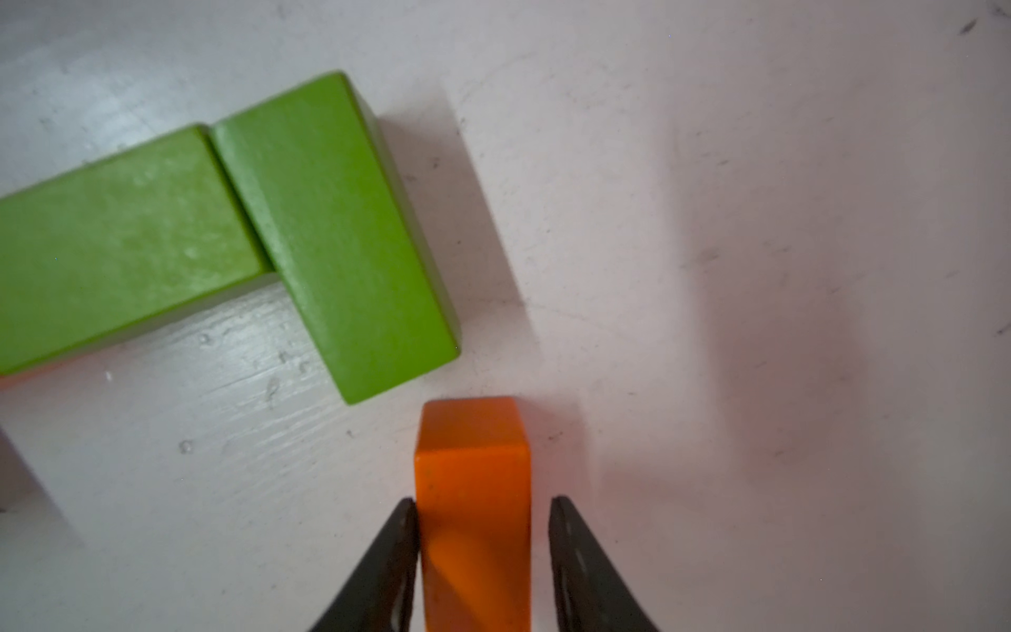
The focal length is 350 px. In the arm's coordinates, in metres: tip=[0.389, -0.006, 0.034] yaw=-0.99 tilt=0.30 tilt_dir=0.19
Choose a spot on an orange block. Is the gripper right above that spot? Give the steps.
Orange block: at (473, 492)
Spot straight below the gripper: (492, 517)
Gap right in the image ≈ -0.006 m
Gap up in the image ≈ 0.012 m
Image right, in the arm's axes = (cos(yaw), sin(yaw)) = (cos(-0.99), sin(-0.99)) = (0.549, -0.836)
Image up, in the arm's axes = (-sin(yaw), cos(yaw)) = (0.836, 0.549)
Move = gap right * image right + gap up * image up = -0.006 * (0.549, -0.836) + 0.012 * (0.836, 0.549) = (0.007, 0.012) m
New position = tip + move = (0.389, -0.006) + (0.007, 0.012) = (0.396, 0.006) m
Distance to move = sqrt(0.007^2 + 0.012^2) = 0.014 m
Lined up (within 0.02 m)? 0.014 < 0.02, so yes
